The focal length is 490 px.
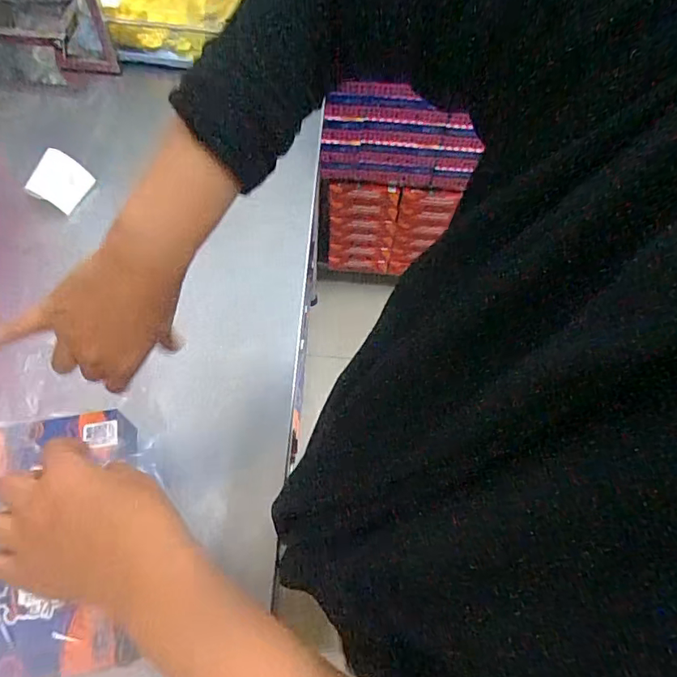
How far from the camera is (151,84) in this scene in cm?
82.1

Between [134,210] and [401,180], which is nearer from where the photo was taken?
[134,210]

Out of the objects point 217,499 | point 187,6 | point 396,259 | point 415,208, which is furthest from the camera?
point 396,259

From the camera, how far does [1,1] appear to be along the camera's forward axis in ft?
2.839

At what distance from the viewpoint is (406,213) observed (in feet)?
4.436

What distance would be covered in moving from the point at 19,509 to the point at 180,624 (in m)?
0.120

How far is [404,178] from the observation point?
124.4 centimetres

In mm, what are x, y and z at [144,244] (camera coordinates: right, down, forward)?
(-122, -59, 311)

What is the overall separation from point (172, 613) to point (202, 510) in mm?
231

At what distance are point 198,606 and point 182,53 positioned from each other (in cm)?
83.5

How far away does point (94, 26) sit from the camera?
75.6cm

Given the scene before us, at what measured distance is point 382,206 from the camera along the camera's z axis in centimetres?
133.1

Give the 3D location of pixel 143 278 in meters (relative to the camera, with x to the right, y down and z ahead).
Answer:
(-0.126, -0.039, 0.320)

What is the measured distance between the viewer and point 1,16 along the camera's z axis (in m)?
0.881

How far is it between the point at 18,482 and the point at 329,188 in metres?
1.096

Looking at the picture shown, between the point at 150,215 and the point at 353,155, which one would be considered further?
the point at 353,155

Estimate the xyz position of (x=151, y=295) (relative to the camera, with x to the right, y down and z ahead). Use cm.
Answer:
(-12.5, -2.8, 32.9)

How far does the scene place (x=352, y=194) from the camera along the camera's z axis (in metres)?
1.289

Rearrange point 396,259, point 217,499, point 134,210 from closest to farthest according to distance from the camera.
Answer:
point 134,210, point 217,499, point 396,259

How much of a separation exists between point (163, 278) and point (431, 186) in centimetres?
106.4

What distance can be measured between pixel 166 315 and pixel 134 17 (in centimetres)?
66.1

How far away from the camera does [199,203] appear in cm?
31.8

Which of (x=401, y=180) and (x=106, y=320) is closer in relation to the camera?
(x=106, y=320)
